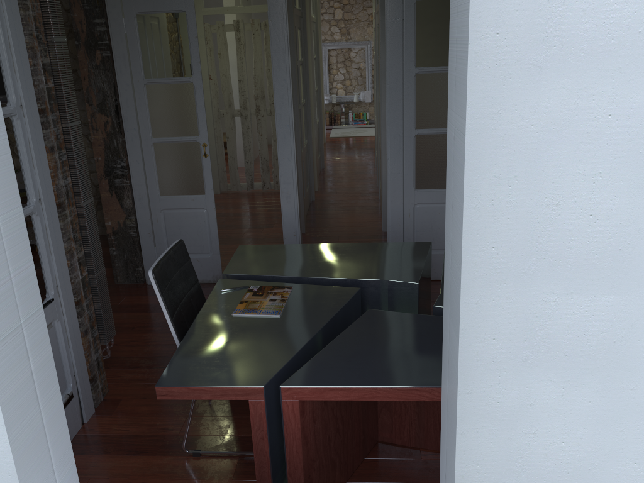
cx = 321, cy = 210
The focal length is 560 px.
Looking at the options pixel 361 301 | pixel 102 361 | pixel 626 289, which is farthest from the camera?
pixel 102 361

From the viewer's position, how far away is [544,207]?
1.18m

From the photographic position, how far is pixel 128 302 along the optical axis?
13.8 ft

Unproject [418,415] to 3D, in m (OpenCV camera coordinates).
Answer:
(0.44, 0.93, 2.52)

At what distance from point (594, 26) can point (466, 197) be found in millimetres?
408

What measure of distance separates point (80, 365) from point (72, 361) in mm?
66

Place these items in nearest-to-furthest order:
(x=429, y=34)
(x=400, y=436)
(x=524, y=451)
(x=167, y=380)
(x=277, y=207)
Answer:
(x=524, y=451), (x=167, y=380), (x=400, y=436), (x=429, y=34), (x=277, y=207)

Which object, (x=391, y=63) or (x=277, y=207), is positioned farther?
(x=277, y=207)

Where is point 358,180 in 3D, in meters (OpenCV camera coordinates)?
(0.50, -0.41, 7.57)

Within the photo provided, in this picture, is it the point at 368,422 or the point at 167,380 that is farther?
the point at 368,422

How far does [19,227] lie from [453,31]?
1.02 m

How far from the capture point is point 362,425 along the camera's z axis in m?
2.46

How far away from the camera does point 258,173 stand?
26.9 ft

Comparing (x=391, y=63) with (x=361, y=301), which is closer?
(x=361, y=301)

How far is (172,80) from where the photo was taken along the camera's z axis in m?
4.02

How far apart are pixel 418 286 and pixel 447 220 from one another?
5.35 feet

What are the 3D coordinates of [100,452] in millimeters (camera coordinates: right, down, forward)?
(-1051, 1148, 2641)

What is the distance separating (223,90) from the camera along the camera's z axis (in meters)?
6.86

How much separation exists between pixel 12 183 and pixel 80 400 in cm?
197

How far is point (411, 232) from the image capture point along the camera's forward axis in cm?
423

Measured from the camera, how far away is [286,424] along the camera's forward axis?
201 centimetres

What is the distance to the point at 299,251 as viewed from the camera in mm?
3224

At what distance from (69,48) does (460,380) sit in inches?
202
